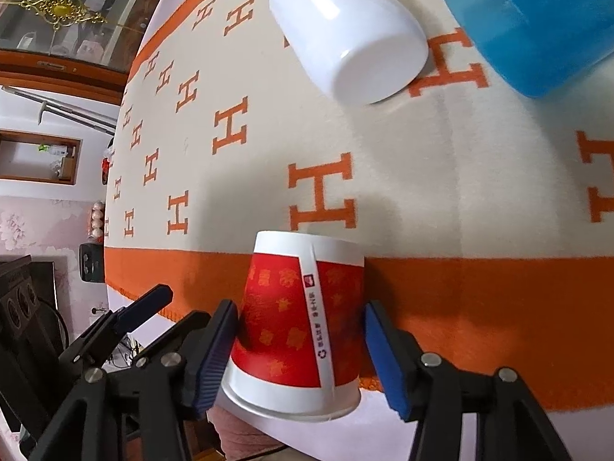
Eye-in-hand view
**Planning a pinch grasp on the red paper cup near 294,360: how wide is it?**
5.3 cm

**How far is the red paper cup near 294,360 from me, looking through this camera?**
9.9 cm

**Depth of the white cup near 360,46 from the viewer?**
9.5 cm

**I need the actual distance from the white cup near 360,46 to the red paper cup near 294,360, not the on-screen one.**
13.0 cm

